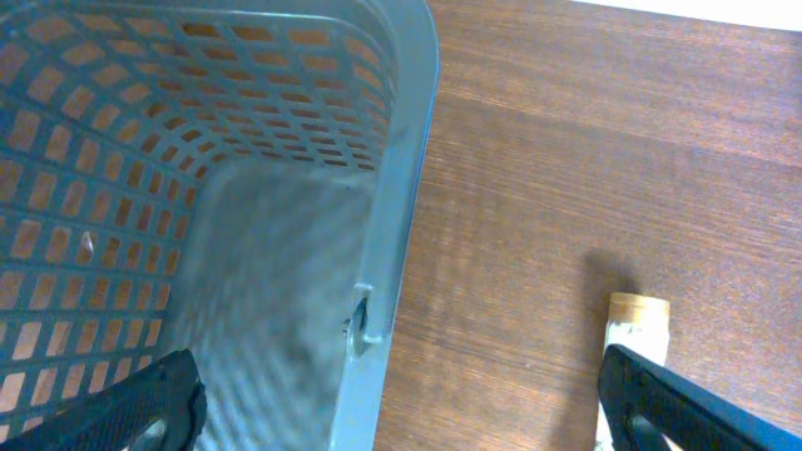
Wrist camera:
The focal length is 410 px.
How far is the tube at [638, 318] displaced sideways from the gripper fingers? Round it.
Answer: For the tube at [638, 318]: 21 cm to the right.
How far is the grey basket at [390, 251] from the fingertips, broken down into sideways, up-down and forward-back? Round it.
Answer: Go 0 cm to the left, 0 cm up and 5 cm forward.
Forward gap along the tool axis between gripper tips and the tube at [638, 318]? Round it.
Answer: I'd say 22 cm.
